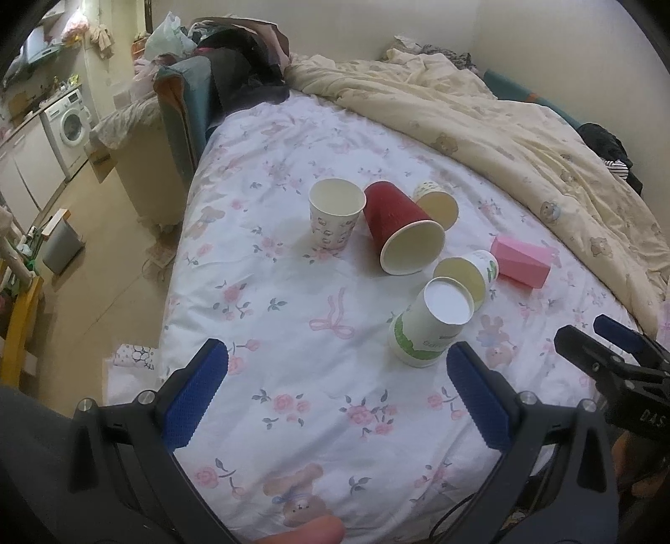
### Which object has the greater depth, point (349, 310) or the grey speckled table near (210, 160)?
Can't see any grey speckled table.

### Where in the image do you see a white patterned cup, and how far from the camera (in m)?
(335, 214), 0.28 m

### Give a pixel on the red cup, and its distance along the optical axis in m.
(402, 228), 0.27 m

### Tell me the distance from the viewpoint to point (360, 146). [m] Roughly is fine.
0.52 m.

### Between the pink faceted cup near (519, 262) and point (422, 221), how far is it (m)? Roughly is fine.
0.18 m.

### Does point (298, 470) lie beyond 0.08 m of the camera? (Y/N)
Y.

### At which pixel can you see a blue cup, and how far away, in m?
No blue cup in view.

